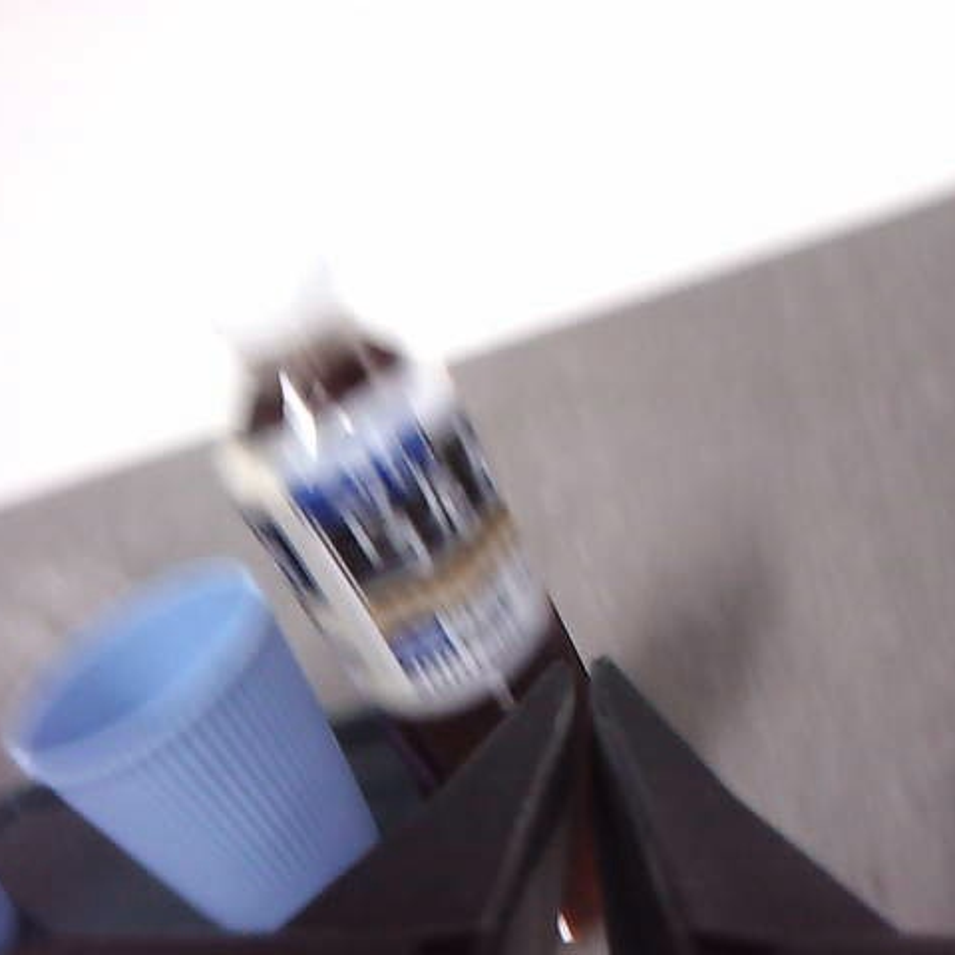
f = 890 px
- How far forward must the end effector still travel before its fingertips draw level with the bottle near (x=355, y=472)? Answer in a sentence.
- The along-axis distance from the fingertips to the bottle near (x=355, y=472) works out to 84 millimeters.
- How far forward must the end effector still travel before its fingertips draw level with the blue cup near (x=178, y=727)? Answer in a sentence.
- The along-axis distance from the fingertips to the blue cup near (x=178, y=727) works out to 105 millimeters.
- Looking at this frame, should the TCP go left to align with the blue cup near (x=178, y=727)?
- yes
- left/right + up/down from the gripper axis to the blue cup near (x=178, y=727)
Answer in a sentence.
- To center the blue cup near (x=178, y=727) on the tool axis, the gripper moves 112 millimeters to the left and 85 millimeters down.
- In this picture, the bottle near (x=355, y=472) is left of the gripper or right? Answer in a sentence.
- The lateral correction needed for the bottle near (x=355, y=472) is to the left.
